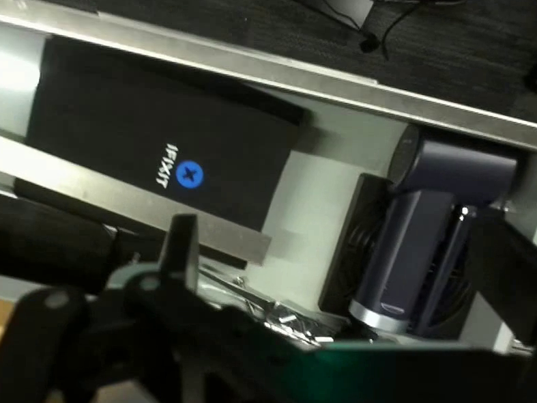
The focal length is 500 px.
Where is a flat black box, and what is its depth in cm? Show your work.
Position in the image: (113, 99)
Opposite edges: (41, 80), (282, 168)
Apparent span = sqrt((282 - 41)**2 + (168 - 80)**2) = 257 px
True span ~ 20.6 cm
Distance from the camera = focal length * true span / apparent span = 500 * 20.6 / 257 = 40.1 cm
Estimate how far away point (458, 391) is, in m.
0.09
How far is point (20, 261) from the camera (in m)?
0.43
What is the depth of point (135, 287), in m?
0.11
